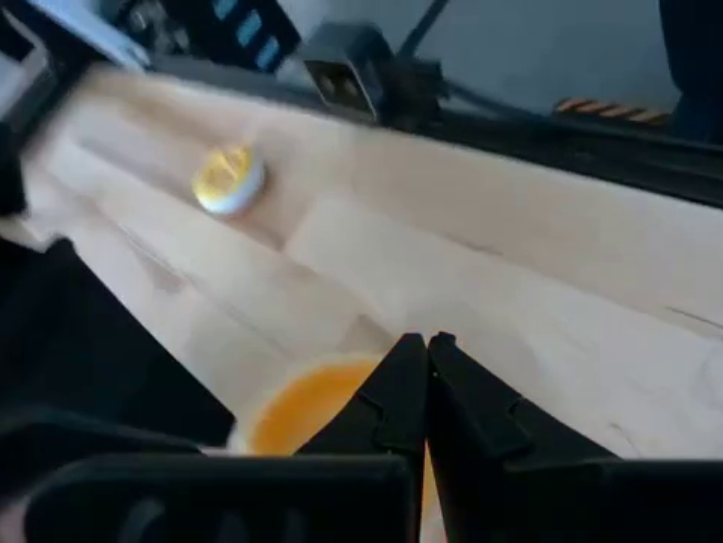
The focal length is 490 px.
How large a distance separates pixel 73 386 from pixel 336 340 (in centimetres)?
11.9

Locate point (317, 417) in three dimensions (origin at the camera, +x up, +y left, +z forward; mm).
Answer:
(-65, 20, 218)

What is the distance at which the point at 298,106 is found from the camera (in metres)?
0.343

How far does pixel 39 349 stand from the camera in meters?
0.142

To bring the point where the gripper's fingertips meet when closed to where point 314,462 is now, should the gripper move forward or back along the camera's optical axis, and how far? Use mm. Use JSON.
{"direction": "back", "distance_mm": 74}

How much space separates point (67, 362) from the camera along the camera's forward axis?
0.145 metres

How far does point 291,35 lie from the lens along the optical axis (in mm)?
707

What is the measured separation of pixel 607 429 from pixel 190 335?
0.224 metres

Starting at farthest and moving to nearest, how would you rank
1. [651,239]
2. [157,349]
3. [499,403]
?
[651,239] → [157,349] → [499,403]

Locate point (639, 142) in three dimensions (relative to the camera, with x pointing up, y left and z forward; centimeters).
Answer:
(5.6, -12.2, 20.7)

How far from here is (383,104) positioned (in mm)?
276

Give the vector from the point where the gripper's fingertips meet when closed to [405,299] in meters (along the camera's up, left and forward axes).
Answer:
(0.007, -0.006, 0.122)

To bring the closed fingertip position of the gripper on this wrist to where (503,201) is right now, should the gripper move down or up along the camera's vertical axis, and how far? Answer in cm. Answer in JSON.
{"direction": "up", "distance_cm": 5.4}

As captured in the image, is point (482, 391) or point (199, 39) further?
point (199, 39)

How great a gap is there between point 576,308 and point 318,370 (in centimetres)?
11.8

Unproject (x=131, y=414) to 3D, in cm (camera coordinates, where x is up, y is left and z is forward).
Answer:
(-4.3, 6.9, 14.9)

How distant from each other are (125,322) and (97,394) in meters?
0.024

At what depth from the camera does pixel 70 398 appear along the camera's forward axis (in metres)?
0.142

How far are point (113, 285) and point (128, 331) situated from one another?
0.702ft

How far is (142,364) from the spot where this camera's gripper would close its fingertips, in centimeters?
9.9

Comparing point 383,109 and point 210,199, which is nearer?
point 383,109

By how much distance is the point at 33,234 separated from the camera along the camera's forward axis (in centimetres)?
44.2

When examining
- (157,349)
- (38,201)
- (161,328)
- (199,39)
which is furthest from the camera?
(199,39)

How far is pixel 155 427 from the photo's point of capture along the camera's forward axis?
0.152 metres

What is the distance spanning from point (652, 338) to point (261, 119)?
0.291m

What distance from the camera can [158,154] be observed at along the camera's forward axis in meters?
0.404

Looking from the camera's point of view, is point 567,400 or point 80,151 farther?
point 80,151
